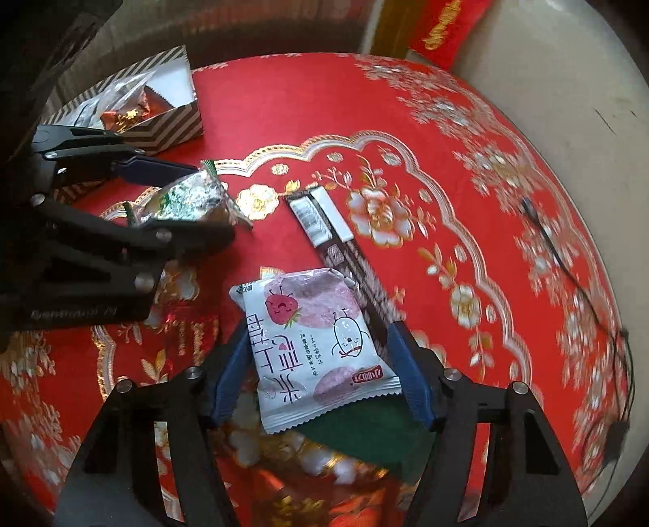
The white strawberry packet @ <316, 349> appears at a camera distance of 10.1 cm.
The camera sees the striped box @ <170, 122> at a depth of 14.5 cm.
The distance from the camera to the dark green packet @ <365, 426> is 10.4 cm.
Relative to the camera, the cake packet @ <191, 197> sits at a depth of 12.3 cm.
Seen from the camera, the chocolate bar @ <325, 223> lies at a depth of 14.4 cm.
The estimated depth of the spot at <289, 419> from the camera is 9.4 cm.
